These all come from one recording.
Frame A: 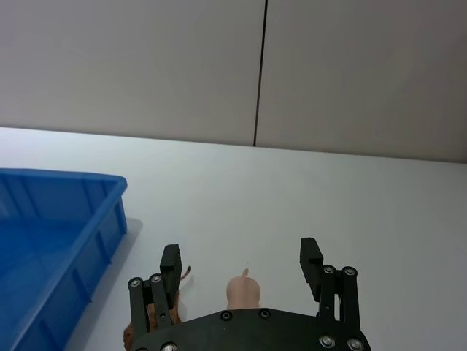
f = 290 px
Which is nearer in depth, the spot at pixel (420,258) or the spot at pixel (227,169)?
spot at pixel (420,258)
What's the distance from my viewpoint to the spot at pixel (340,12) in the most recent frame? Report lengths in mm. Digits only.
444
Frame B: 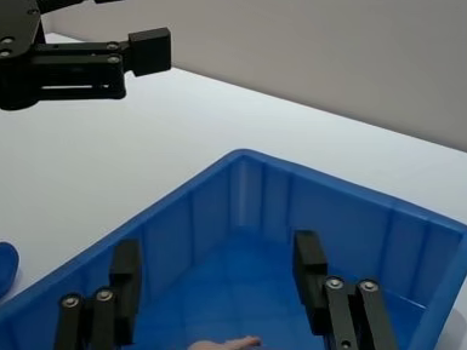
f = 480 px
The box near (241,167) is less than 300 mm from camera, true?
No.
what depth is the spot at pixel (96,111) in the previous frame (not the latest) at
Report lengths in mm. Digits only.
578
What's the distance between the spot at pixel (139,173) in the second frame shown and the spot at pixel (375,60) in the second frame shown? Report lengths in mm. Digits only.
303
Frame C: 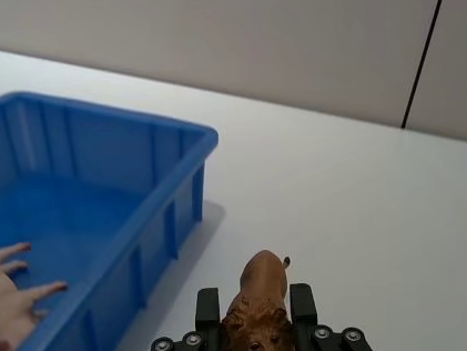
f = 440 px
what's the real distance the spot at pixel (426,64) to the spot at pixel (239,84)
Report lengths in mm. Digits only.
231
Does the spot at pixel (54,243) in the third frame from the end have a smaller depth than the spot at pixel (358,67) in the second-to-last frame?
Yes.
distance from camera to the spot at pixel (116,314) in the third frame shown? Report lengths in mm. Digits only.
238
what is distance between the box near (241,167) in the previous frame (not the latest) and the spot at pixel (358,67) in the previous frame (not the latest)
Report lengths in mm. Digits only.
272
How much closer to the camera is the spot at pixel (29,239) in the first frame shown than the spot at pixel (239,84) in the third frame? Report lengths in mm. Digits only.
236
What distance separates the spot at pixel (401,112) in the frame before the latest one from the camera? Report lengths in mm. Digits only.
571
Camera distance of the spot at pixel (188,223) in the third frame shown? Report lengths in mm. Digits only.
337
